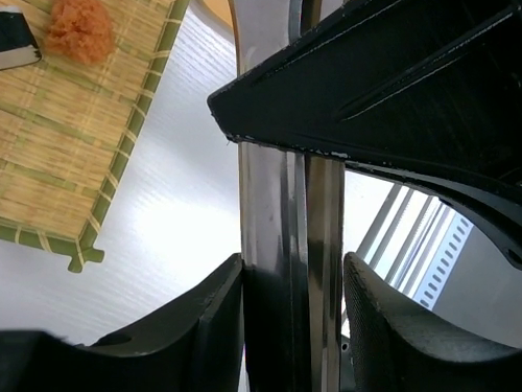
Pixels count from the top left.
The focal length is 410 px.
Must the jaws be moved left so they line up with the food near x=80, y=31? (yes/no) yes
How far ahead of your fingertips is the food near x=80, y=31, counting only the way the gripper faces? In the pointing direction, the distance still to close between the jaws and the food near x=80, y=31 is 15.3 centimeters.
